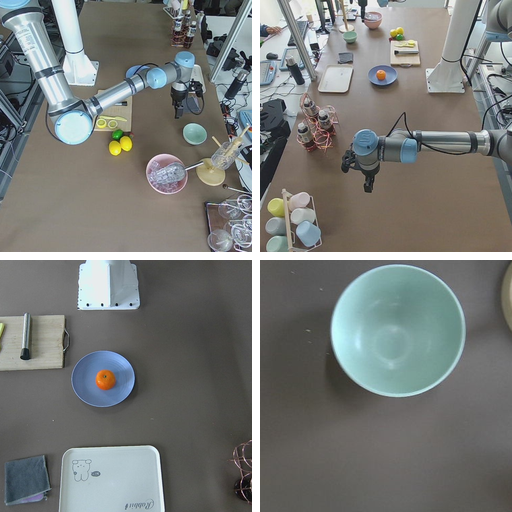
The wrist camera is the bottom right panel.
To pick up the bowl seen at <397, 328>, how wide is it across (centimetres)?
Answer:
roughly 14 centimeters
